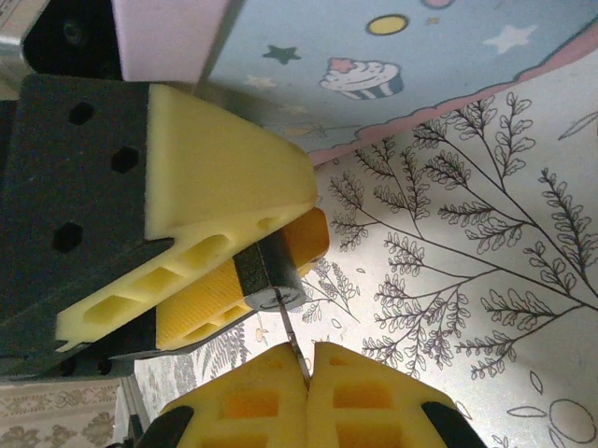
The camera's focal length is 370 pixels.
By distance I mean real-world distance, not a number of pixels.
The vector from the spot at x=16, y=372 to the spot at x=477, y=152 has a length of 12.8 cm.
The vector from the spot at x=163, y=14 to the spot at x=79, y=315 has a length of 5.6 cm.
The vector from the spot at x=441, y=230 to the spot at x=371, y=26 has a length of 7.1 cm.
